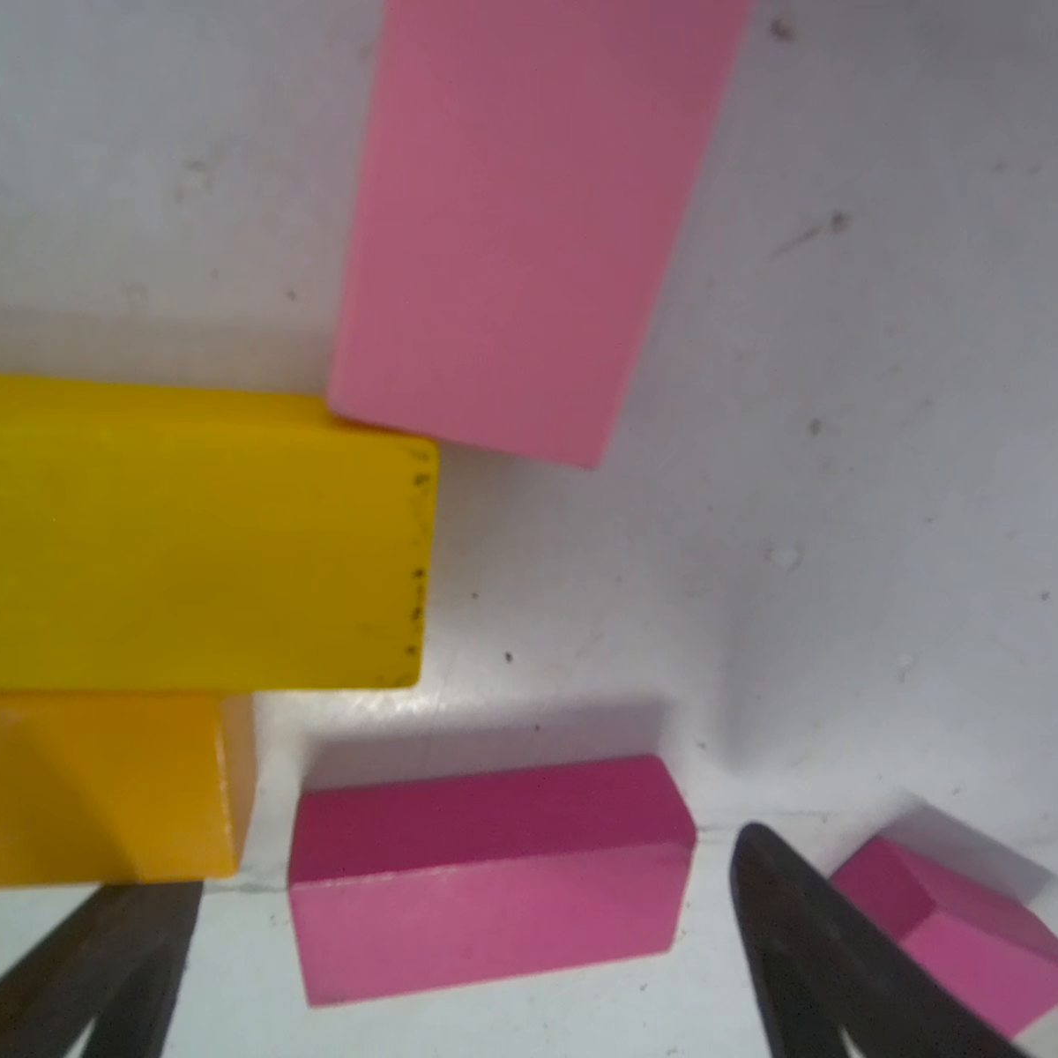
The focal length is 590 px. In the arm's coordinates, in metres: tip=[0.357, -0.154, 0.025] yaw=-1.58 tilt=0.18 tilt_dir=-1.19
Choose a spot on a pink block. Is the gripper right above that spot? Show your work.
Pink block: at (466, 879)
Going straight down, the gripper lands at: (474, 857)
Offset right in the picture: about -0.002 m
Offset up in the picture: about 0.008 m, after correcting for the viewing angle (in raw pixels, the point is below the landing spot)
Picture right, in the arm's axes = (cos(yaw), sin(yaw)) = (cos(-1.58), sin(-1.58)) = (-0.009, -1.000)
Picture up, in the arm's axes = (-sin(yaw), cos(yaw)) = (1.000, -0.009)
Move = offset right * picture right + offset up * picture up = -0.002 * (-0.009, -1.000) + 0.008 * (1.000, -0.009) = (0.008, 0.002) m
Target = tip + move = (0.357, -0.154) + (0.008, 0.002) = (0.365, -0.152) m
Distance to move = sqrt(0.008^2 + 0.002^2) = 0.008 m
Lined up (within 0.02 m)? 0.008 < 0.02, so yes
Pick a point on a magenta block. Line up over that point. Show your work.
Magenta block: at (966, 931)
Going straight down, the gripper lands at: (474, 857)
Offset right in the picture: about 0.090 m
Offset up in the picture: about -0.024 m
Picture right, in the arm's axes = (cos(yaw), sin(yaw)) = (cos(-1.58), sin(-1.58)) = (-0.009, -1.000)
Picture up, in the arm's axes = (-sin(yaw), cos(yaw)) = (1.000, -0.009)
Move = offset right * picture right + offset up * picture up = 0.090 * (-0.009, -1.000) + (-0.024) * (1.000, -0.009) = (-0.025, -0.090) m
Target = tip + move = (0.357, -0.154) + (-0.025, -0.090) = (0.332, -0.244) m
Distance to move = sqrt((-0.025)^2 + (-0.090)^2) = 0.093 m
Lined up to begin with (within 0.02 m)? 0.093 >= 0.02, so no
